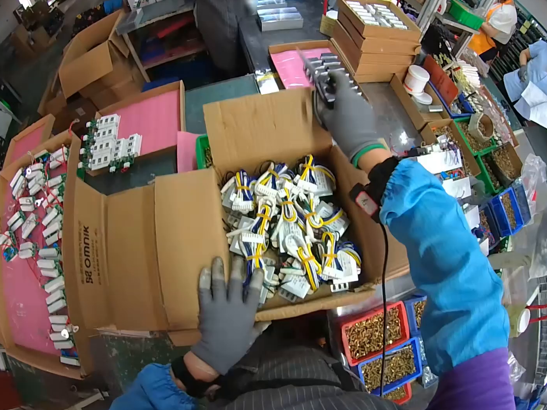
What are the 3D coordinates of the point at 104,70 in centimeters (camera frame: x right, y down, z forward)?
(-92.7, -72.3, 90.6)

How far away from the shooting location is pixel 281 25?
92.6cm

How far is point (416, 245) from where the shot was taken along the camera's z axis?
0.873 ft

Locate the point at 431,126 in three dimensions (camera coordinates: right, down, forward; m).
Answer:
(0.604, -0.296, 0.729)

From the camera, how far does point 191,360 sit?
0.944 ft

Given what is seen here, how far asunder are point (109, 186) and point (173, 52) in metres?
1.246

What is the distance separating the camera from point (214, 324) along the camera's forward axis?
1.028 ft

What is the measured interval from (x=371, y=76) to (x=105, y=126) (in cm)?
107.8

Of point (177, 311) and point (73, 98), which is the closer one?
point (177, 311)

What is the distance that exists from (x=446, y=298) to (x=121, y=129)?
1.045 metres

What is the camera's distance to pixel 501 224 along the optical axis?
52.0 centimetres

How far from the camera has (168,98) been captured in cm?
77.7

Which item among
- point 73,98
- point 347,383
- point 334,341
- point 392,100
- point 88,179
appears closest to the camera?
point 347,383

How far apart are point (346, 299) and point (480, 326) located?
227 millimetres

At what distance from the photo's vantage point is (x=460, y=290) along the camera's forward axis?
7.49 inches

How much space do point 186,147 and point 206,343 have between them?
0.582 metres

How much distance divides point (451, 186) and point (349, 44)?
643 mm

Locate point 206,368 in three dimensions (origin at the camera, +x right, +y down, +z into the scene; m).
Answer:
(-0.099, 0.240, 0.280)

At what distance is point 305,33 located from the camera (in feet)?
3.076

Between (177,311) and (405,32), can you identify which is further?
(405,32)

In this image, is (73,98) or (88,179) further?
(73,98)

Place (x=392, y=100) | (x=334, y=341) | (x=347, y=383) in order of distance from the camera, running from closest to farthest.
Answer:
(x=347, y=383), (x=334, y=341), (x=392, y=100)

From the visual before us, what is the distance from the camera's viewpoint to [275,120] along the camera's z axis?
0.416 metres
